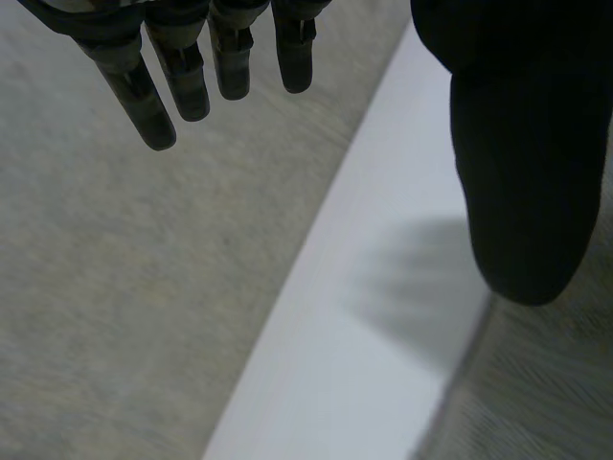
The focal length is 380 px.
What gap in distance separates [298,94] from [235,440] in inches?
17.96

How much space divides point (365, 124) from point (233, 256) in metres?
0.267

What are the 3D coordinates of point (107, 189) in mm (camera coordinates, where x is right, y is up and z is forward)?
(-251, 55, 470)

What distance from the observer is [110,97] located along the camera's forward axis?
18.44 inches

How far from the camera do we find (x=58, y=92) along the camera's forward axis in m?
0.451

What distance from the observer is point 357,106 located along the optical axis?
566 mm

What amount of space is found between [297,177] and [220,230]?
0.432 feet

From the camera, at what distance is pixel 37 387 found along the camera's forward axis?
45.3 centimetres

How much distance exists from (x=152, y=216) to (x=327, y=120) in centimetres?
27.9

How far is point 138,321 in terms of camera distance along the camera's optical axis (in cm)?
48.4

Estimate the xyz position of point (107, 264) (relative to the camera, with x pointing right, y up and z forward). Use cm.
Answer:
(-25.2, -3.9, 47.2)

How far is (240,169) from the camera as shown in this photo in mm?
518

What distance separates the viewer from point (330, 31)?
55.1cm

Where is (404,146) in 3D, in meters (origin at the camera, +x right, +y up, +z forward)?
(0.099, 0.088, 0.381)

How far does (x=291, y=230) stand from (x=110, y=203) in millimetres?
238

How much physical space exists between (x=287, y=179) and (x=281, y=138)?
0.059 m

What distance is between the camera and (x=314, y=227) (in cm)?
53.1

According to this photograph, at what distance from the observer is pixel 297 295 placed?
0.465 metres
